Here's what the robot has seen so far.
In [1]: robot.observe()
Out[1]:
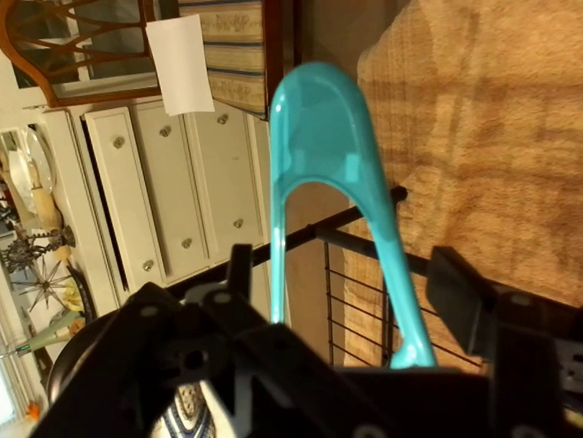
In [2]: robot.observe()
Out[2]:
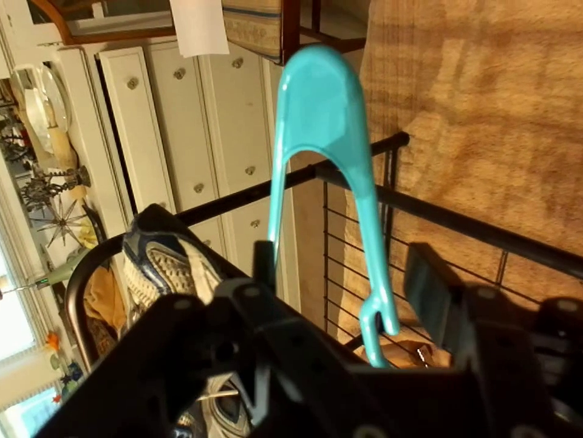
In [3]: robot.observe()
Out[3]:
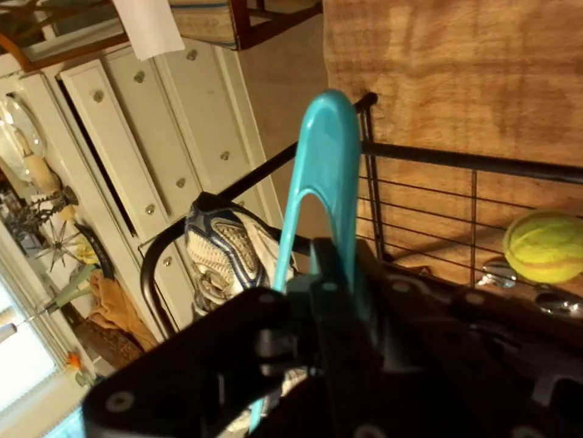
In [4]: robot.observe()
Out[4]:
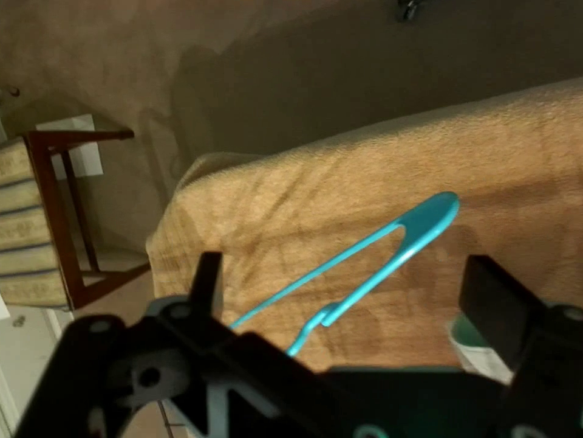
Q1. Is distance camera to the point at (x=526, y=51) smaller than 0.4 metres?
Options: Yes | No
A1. No

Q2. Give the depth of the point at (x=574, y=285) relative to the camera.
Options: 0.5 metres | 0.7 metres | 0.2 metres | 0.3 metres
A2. 0.5 metres

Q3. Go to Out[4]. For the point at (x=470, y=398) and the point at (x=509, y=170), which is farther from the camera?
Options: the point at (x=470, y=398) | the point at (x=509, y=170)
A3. the point at (x=509, y=170)

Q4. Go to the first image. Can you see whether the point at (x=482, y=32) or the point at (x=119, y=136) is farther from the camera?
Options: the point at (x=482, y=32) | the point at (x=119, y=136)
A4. the point at (x=119, y=136)

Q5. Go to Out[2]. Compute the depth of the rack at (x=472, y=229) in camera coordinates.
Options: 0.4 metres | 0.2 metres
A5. 0.4 metres

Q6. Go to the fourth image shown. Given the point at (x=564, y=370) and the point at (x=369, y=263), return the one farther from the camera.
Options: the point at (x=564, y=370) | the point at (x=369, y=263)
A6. the point at (x=369, y=263)

